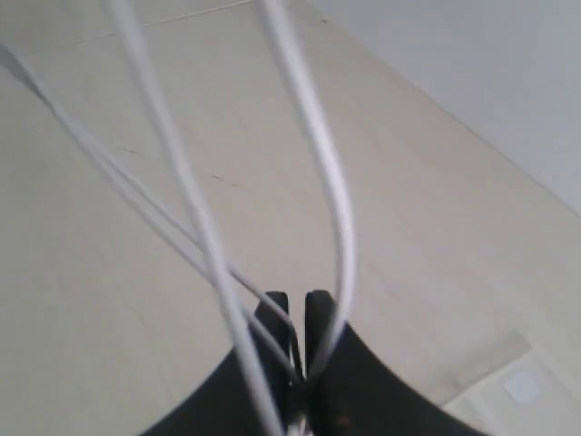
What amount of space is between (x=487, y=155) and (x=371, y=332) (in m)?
0.33

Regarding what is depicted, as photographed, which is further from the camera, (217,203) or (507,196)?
(507,196)

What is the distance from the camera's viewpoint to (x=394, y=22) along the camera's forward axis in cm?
70.6

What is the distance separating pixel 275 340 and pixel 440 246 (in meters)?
0.47

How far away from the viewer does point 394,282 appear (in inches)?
19.10

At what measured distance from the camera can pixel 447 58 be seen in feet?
2.13

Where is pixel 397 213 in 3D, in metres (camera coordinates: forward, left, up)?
(0.549, -0.133, -0.016)

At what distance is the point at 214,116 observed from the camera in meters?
0.63

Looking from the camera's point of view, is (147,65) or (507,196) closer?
(507,196)

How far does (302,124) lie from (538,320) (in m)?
0.38

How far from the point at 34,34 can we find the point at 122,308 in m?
0.52

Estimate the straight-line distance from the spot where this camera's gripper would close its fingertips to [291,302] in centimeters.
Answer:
1.5

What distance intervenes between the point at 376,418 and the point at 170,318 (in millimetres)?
402

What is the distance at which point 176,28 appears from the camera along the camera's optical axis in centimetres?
76.4

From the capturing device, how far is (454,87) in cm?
65.8

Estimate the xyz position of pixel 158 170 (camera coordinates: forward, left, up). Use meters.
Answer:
(0.555, 0.162, 0.038)

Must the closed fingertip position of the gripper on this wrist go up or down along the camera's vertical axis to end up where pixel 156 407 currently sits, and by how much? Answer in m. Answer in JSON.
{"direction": "down", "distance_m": 0.142}

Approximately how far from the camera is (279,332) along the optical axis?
9.4cm

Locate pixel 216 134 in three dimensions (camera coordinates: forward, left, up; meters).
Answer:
(0.608, 0.098, 0.090)

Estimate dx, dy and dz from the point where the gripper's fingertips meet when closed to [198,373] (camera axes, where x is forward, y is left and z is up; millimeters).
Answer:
(285, 83, -122)

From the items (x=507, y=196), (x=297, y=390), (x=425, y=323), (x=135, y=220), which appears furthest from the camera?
(x=507, y=196)

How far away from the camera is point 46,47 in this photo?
692 mm

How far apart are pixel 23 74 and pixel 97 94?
4.58 inches

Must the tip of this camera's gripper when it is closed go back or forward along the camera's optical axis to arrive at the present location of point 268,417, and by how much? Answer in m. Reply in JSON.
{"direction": "back", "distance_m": 0.055}

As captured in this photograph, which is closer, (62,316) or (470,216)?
(62,316)

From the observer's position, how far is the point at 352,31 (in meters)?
0.80

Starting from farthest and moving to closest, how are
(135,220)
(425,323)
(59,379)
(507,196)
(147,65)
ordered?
(147,65), (507,196), (135,220), (425,323), (59,379)
